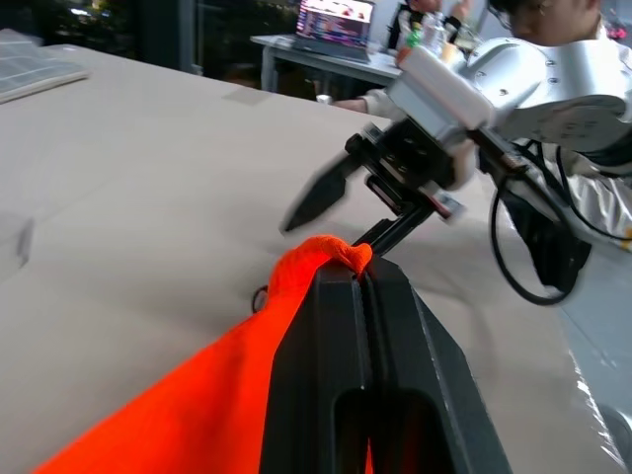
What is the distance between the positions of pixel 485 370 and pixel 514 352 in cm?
3.3

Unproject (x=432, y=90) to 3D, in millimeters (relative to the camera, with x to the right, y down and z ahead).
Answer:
(58, -75, 194)

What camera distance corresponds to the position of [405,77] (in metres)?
0.20

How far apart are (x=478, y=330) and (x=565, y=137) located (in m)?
0.14

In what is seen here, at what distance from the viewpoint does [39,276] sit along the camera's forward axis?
0.752 ft

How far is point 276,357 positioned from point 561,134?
0.899ft

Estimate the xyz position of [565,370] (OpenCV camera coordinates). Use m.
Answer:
(0.158, 0.083, 0.242)

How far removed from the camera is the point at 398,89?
0.20 metres

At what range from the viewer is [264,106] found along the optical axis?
1.977ft

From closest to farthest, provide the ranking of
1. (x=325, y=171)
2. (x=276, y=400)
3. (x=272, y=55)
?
(x=276, y=400) < (x=325, y=171) < (x=272, y=55)

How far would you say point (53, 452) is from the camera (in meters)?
0.15

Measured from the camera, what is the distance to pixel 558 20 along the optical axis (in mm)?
782

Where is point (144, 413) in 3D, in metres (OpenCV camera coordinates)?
(-0.068, 0.070, 0.154)

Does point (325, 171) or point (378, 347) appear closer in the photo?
point (378, 347)

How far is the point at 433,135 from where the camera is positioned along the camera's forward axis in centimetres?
20.2

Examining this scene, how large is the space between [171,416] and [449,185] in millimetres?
198

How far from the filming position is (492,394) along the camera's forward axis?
0.22m

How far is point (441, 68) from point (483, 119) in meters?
0.03

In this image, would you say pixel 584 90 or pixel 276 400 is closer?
pixel 276 400

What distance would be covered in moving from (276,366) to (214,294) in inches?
7.21

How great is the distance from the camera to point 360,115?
0.66m

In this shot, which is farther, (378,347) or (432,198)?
(432,198)

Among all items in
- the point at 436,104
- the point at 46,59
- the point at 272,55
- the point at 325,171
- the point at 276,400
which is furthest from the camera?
the point at 272,55
